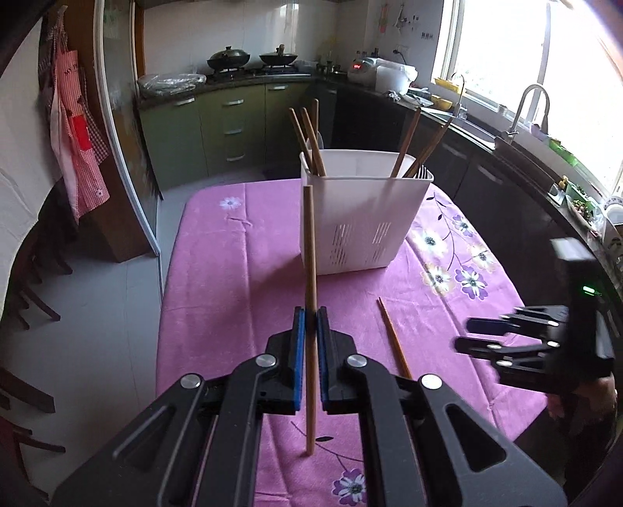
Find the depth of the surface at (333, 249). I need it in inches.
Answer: 11.5 in
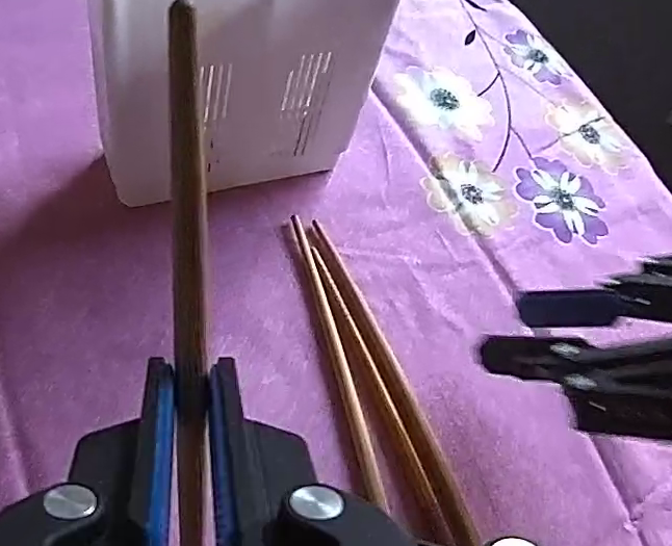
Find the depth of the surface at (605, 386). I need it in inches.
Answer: 8.6 in
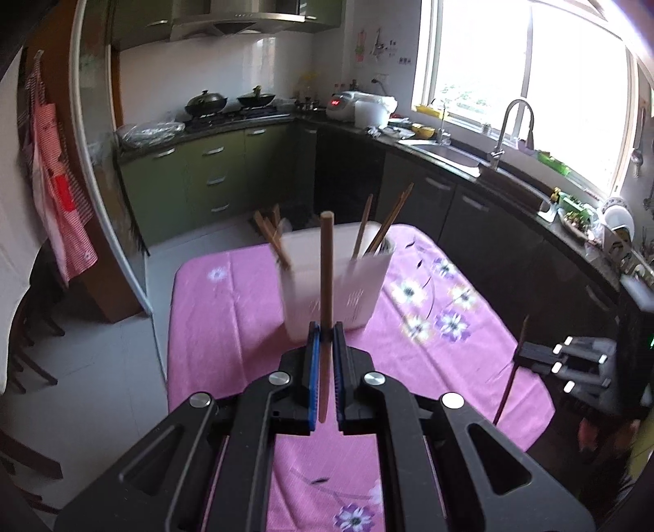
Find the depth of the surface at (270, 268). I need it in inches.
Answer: 19.3 in
